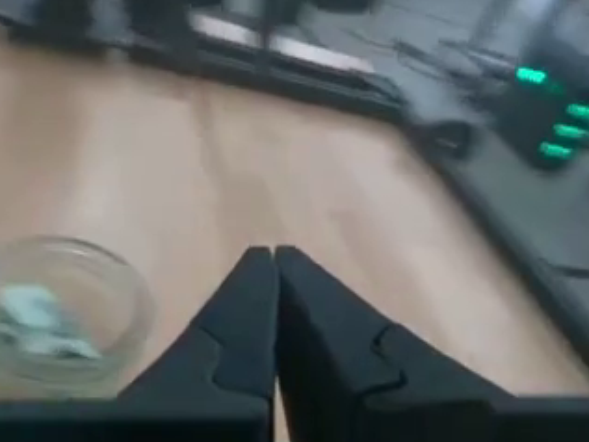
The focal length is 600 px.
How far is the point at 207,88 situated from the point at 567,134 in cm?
324.1

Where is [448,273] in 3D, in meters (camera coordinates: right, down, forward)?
(0.111, 0.038, 0.464)

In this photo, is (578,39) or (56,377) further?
(578,39)

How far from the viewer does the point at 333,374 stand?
7.0cm

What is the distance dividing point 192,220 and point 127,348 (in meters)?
0.155

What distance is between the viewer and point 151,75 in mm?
542

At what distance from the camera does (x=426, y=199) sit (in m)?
0.553

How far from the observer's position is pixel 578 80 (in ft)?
10.969

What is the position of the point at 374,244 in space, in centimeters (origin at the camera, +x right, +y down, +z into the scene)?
(5.7, 1.6, 45.8)

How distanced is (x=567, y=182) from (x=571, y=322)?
3190 millimetres

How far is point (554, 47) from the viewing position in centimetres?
351.3

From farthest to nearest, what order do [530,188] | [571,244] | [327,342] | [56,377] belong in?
[530,188] > [571,244] > [56,377] > [327,342]

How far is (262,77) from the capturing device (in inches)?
23.84

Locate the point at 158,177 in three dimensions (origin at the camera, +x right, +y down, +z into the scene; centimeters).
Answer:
(-9.6, -3.1, 41.4)

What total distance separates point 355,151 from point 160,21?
0.315m

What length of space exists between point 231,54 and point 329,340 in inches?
22.61

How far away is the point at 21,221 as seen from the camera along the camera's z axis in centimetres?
32.6

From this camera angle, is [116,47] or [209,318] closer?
[209,318]

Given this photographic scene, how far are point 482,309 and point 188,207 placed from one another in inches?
8.55

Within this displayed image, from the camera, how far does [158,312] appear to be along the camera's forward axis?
1.034ft

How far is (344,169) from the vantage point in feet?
1.769

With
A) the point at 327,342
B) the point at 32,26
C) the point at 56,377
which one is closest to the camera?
the point at 327,342

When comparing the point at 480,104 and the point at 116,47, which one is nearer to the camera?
the point at 116,47
